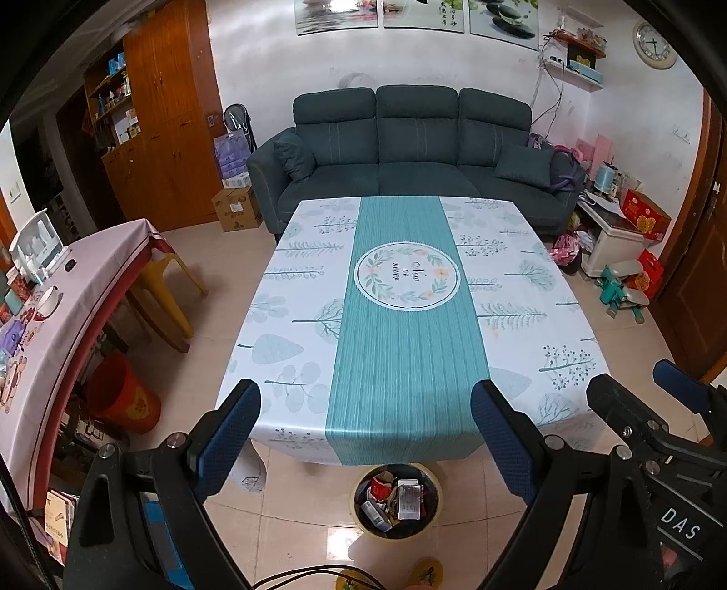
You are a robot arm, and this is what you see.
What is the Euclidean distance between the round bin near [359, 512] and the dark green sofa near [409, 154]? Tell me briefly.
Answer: Close to 77 inches.
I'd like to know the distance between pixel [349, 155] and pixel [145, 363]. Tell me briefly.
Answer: Around 72 inches.
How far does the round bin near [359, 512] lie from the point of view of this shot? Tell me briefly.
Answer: That's 24 inches.
